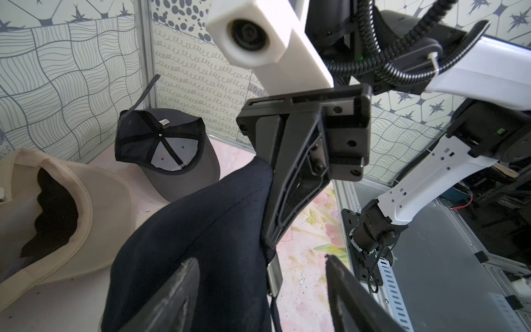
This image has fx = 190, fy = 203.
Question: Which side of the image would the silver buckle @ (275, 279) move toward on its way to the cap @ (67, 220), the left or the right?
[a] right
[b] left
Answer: [b]

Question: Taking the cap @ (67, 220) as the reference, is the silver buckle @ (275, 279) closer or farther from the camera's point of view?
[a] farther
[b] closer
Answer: [b]

